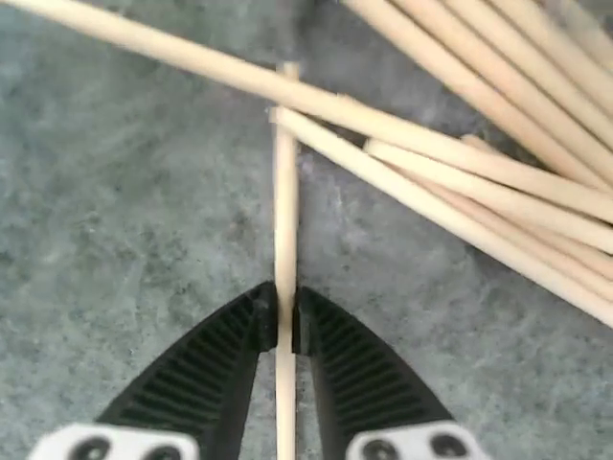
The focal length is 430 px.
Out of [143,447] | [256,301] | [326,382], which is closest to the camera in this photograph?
[143,447]

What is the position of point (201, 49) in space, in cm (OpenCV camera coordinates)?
(-2.5, -4.4, 10.7)

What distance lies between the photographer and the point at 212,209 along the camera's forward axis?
120 mm

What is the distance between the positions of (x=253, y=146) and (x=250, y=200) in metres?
0.015

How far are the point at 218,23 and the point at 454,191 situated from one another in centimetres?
7.3

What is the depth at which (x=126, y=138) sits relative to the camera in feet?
0.377

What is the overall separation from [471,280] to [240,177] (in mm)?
73

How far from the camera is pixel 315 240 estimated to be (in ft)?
0.405

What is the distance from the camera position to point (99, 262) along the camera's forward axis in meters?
0.125

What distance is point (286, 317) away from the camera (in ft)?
0.417

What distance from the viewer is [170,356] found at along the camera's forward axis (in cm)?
9.7

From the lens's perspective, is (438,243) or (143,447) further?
(438,243)

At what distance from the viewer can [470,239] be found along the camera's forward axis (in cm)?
12.0

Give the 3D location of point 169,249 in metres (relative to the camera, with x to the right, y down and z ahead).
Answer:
(-0.038, 0.006, 0.124)

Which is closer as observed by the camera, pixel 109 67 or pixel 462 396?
pixel 109 67

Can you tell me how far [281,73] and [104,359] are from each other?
0.330 feet

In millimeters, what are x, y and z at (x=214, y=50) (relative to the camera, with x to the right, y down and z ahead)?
(-22, -44, 108)

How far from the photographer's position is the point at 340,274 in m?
0.127

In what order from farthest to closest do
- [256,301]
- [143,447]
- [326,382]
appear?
1. [256,301]
2. [326,382]
3. [143,447]

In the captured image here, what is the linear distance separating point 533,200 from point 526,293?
1.17 inches

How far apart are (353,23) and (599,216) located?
0.267ft

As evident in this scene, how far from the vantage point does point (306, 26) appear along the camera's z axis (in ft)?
0.351

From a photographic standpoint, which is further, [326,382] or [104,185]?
[104,185]
